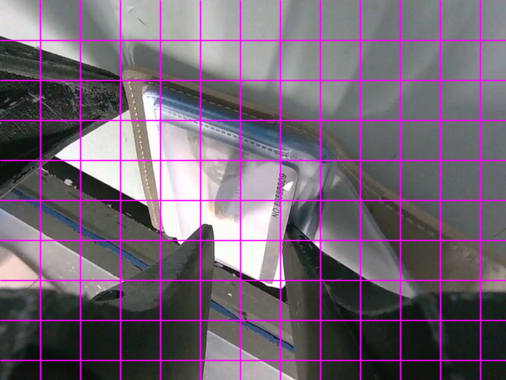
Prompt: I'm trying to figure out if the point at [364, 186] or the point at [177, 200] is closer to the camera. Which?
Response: point at [364, 186]

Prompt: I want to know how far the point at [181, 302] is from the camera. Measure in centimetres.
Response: 7.9

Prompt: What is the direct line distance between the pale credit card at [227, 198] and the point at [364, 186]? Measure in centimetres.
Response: 5.2

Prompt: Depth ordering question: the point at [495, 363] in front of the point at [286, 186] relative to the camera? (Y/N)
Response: Y

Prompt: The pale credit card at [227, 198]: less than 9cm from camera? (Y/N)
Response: N

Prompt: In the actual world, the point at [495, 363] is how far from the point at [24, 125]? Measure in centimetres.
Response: 13.3

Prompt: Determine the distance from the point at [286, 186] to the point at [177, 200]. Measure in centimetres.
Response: 5.6

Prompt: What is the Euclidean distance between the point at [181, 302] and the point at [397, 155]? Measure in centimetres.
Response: 7.5

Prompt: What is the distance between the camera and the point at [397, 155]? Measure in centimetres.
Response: 10.4

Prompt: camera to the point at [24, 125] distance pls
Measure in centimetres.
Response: 11.2

